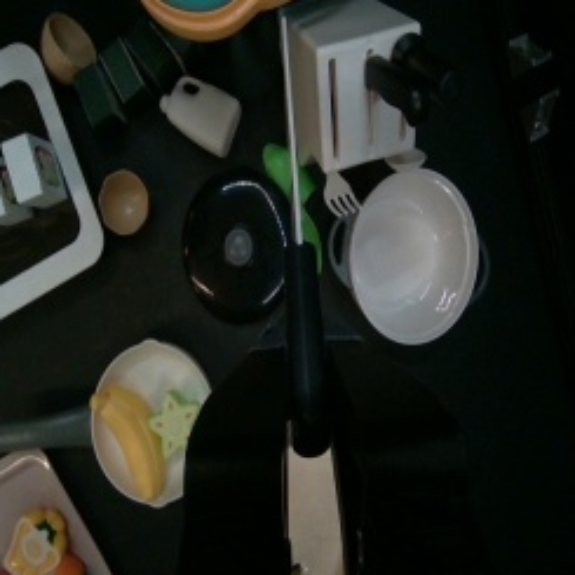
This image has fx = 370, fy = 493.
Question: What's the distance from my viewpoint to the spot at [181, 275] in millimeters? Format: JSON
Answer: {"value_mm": 355}

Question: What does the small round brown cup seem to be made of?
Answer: Wood.

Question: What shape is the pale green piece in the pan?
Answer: A star.

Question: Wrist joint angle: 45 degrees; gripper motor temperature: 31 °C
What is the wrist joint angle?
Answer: 45 degrees.

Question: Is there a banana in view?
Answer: Yes, there is.

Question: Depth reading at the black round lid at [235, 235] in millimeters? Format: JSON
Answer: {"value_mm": 327}

